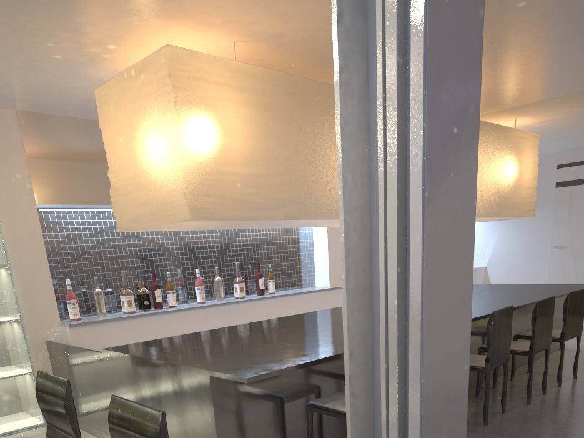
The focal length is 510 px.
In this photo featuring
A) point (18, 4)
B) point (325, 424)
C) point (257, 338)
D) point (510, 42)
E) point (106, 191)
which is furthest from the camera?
point (106, 191)

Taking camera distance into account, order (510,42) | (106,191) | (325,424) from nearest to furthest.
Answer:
(325,424) < (510,42) < (106,191)

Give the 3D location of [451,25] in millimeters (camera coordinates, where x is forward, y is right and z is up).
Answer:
(829, 213, 238)

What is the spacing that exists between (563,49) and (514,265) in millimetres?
2803

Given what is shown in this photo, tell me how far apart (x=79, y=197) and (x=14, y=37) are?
2.77 feet

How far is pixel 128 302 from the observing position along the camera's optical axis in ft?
8.07

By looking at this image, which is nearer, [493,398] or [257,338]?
[257,338]

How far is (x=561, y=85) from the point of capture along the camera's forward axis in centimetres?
246

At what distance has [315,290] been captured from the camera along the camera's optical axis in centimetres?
318

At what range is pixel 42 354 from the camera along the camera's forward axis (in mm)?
2150

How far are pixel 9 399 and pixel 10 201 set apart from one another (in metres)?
0.78

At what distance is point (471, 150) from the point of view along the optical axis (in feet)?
2.85

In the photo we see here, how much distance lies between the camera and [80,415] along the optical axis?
1.99 m

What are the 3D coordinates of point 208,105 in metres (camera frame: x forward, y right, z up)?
(1.63, -0.23, 0.28)

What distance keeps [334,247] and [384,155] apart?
8.68 feet

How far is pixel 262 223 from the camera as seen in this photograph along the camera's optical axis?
7.52ft

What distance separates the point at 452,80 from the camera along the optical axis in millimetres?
830

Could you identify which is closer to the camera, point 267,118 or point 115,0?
point 115,0

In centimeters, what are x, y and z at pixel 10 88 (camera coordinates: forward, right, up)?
(202, -94, 40)

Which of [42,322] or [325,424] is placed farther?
[42,322]

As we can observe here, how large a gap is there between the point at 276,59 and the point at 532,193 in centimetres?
183

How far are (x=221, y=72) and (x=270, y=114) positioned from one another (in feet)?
0.63

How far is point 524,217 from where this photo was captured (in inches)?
119
